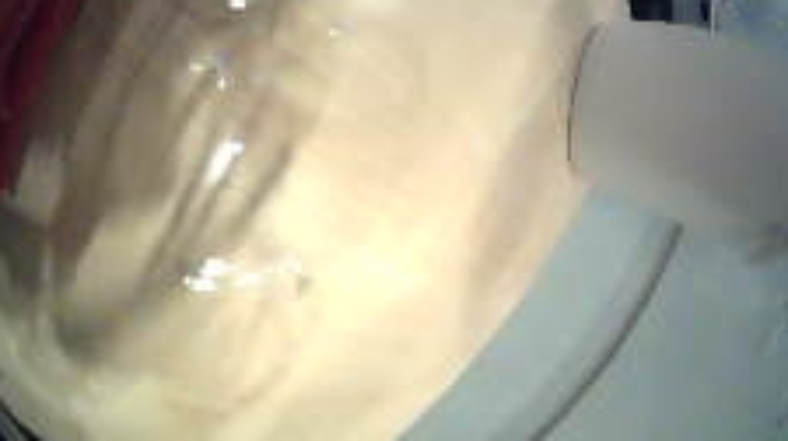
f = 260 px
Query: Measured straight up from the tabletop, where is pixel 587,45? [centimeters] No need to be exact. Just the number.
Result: 0
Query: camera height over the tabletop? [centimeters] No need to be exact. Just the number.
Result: 9
